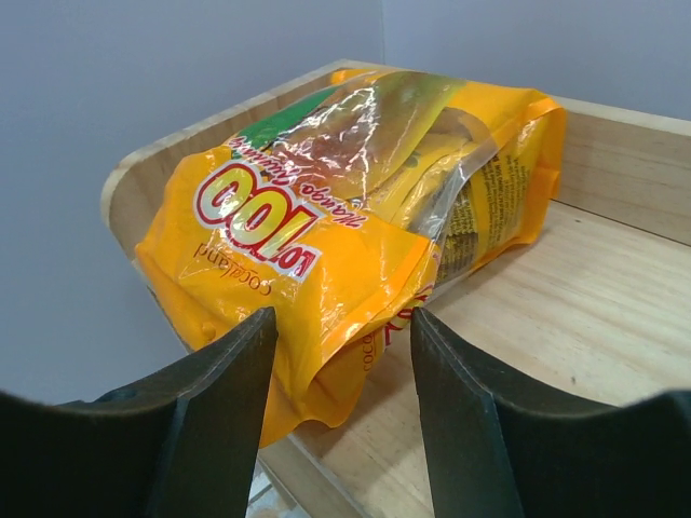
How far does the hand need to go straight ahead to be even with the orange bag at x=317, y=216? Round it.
1 in

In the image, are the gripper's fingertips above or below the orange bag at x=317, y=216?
Below

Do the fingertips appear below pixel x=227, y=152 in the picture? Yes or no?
Yes

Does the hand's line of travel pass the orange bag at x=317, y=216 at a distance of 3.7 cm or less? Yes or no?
Yes

